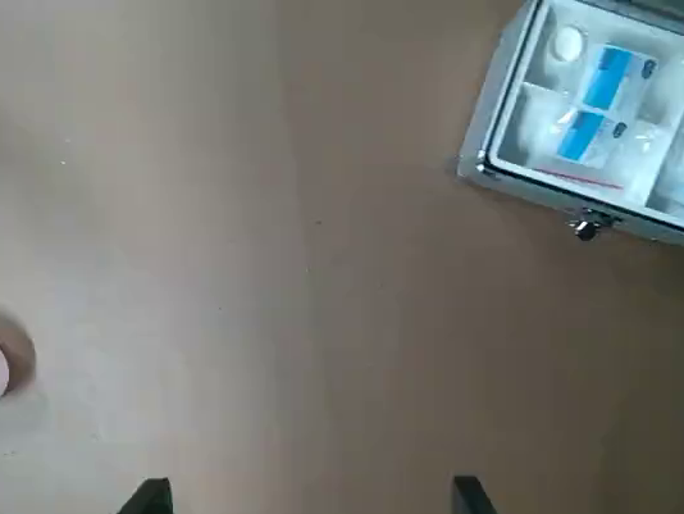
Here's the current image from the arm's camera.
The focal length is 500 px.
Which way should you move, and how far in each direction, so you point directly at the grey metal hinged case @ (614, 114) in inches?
You point straight at the grey metal hinged case after moving 9.4 in to the right and 7.4 in up.

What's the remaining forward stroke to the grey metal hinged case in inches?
The forward offset of the grey metal hinged case from the gripper's fingertips along the gripper's axis is 11.3 in.

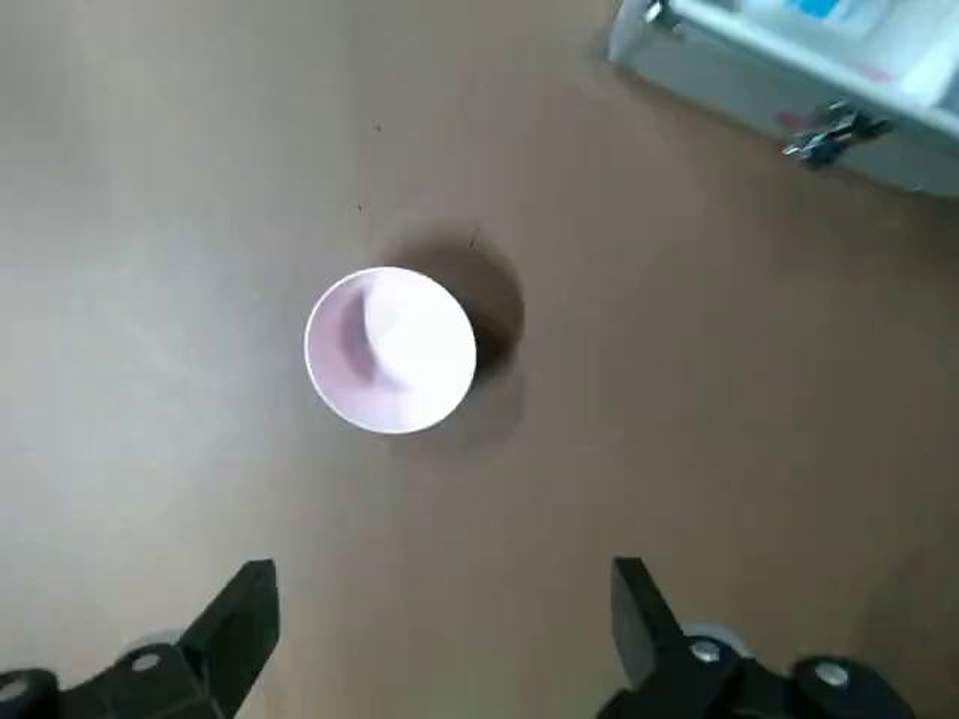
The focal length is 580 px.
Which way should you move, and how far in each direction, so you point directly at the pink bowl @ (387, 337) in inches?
You point straight at the pink bowl after moving 2.7 in to the left and 1.5 in up.

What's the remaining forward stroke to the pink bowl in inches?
The forward offset of the pink bowl from the gripper's fingertips along the gripper's axis is 12.5 in.

